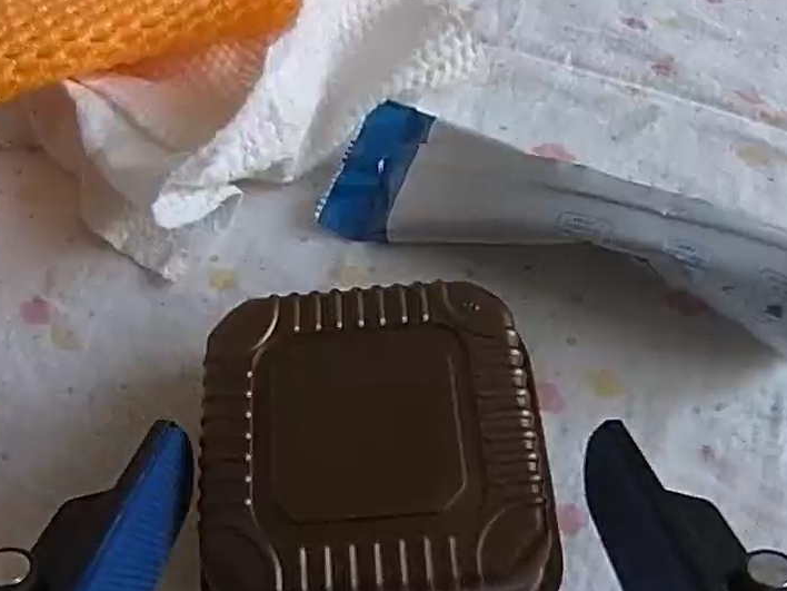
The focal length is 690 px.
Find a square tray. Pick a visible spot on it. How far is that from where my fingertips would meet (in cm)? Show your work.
Where the fingertips would meet: pixel (392, 452), depth ≈ 12.9 cm
Square tray: pixel (378, 460), depth ≈ 10.8 cm
Ahead = object depth - fingertip depth = 10.8 - 12.9 = -2.1 cm
Right of the fingertips ≈ -0.2 cm
Down from the fingertips ≈ -0.5 cm
Distance = √(ahead² + right² + down²) = √((-2.1)² + (-0.2)² + (-0.5)²) = 2.2 cm
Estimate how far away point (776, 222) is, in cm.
16.4
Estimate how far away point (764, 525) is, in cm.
12.0
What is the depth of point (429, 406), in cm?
11.3
